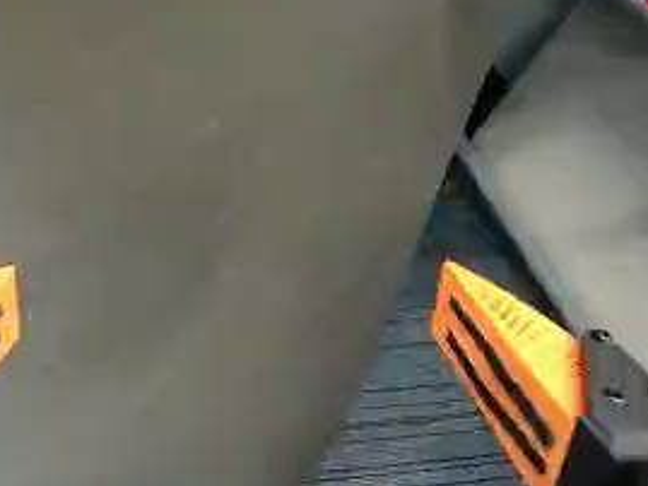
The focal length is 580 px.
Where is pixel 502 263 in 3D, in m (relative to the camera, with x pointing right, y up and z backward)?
(0.392, -0.035, -1.446)

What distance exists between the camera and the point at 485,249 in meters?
1.468

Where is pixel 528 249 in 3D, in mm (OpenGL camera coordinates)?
(434, -1, -1393)

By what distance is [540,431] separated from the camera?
0.482 feet

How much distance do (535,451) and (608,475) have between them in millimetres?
20

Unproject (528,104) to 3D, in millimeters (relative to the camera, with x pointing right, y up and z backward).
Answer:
(486, 346, -1487)

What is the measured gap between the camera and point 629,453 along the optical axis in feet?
0.444

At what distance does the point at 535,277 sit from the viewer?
56.35 inches

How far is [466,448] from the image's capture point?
1138mm

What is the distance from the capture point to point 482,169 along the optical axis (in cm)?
155.1

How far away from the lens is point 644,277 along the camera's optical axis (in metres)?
1.212

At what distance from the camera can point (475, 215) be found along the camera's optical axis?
60.60 inches

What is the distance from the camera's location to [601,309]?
128.9 cm
